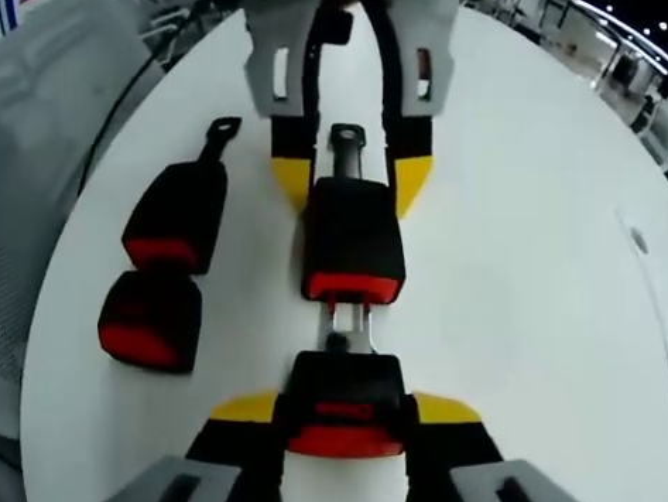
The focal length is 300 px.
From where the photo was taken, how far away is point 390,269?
14.0 centimetres

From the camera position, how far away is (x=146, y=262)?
14.3 cm

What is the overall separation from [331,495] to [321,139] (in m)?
0.244

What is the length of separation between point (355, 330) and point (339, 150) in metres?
0.131

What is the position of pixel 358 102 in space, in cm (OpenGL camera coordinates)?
(2.4, 15.1, -27.6)

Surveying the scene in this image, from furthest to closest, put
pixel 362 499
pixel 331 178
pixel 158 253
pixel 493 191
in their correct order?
pixel 493 191
pixel 331 178
pixel 158 253
pixel 362 499

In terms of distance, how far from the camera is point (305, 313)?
6.11 inches

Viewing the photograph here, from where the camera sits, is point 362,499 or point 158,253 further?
point 158,253

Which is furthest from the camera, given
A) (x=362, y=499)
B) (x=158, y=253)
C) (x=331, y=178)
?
(x=331, y=178)

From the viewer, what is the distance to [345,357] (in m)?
0.120

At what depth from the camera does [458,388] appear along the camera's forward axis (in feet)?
0.455

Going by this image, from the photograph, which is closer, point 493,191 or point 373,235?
point 373,235

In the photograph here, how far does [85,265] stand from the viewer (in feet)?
0.506

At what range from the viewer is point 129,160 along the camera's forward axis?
211 mm

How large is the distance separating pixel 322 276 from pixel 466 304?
9.2cm

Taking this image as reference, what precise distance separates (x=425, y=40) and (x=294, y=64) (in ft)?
0.197

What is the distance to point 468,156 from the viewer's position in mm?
247

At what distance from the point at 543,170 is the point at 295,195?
274 mm

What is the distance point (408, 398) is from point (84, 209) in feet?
0.858

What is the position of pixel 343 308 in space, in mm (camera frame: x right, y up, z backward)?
(5, -29, -149)

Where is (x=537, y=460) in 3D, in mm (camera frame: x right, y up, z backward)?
(122, -122, -113)

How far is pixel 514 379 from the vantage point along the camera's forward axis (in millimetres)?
142

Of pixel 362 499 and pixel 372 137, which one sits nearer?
pixel 362 499
